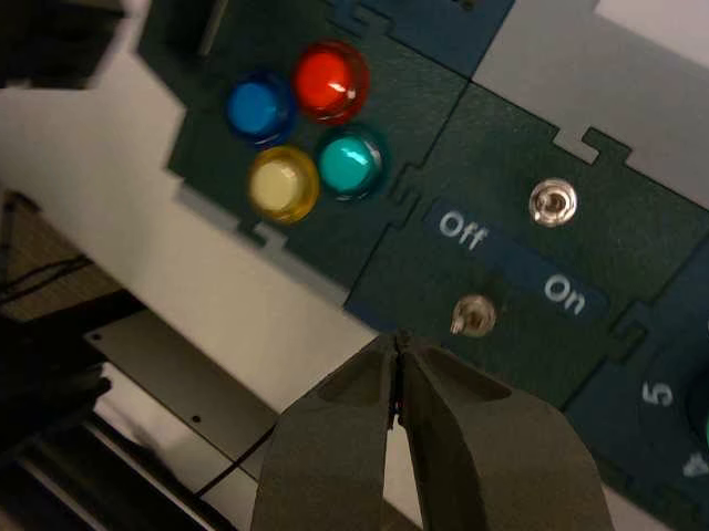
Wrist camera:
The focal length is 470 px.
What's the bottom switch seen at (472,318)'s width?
1.7 cm
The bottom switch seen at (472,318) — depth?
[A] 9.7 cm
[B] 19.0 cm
B
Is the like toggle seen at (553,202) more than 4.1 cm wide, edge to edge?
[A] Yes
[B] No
B
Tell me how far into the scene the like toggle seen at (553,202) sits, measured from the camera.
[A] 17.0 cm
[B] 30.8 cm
A
